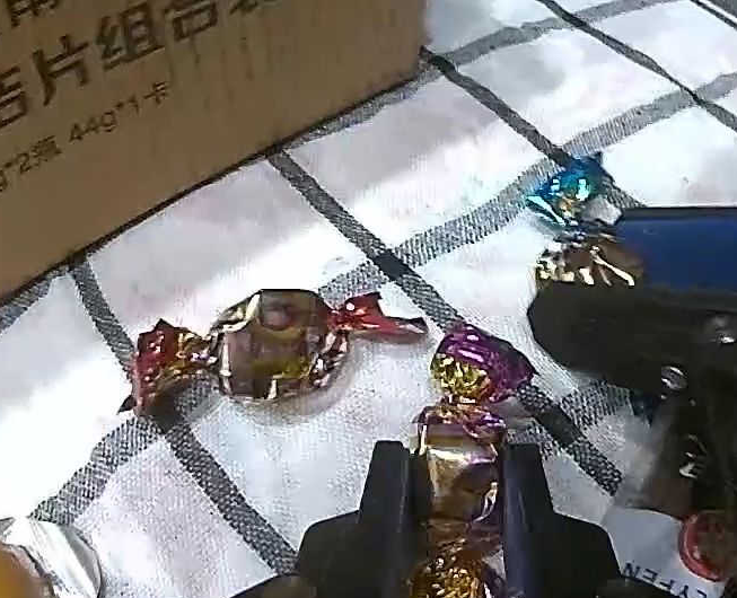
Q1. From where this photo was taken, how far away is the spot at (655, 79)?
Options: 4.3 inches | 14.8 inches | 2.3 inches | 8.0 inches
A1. 8.0 inches

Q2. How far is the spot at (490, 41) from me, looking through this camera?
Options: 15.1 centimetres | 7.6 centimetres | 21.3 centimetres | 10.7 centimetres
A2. 21.3 centimetres

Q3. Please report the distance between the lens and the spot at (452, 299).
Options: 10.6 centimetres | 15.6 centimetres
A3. 15.6 centimetres

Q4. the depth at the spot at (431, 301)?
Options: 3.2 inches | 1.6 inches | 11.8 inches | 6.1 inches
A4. 6.1 inches

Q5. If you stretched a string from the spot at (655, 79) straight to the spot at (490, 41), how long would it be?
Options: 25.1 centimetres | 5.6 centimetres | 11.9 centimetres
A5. 5.6 centimetres

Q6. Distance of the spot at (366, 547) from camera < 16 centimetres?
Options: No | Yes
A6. Yes

